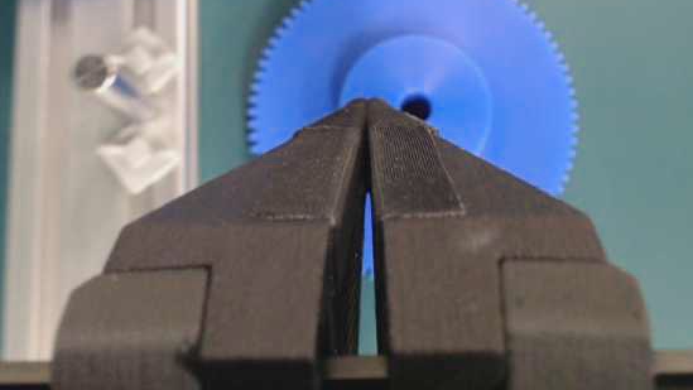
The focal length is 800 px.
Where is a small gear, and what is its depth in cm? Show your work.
Position in the image: (436, 24)
Edges: (266, 47), (574, 89)
Size in pixels = sqrt((574 - 266)^2 + (89 - 47)^2) = 311 px
Physical size ≈ 12.5 cm
Distance from the camera = focal length * physical size / size in pixels = 800 * 12.5 / 311 = 32.2 cm
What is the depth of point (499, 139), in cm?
31.6
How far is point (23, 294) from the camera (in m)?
0.274
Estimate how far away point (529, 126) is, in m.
0.318
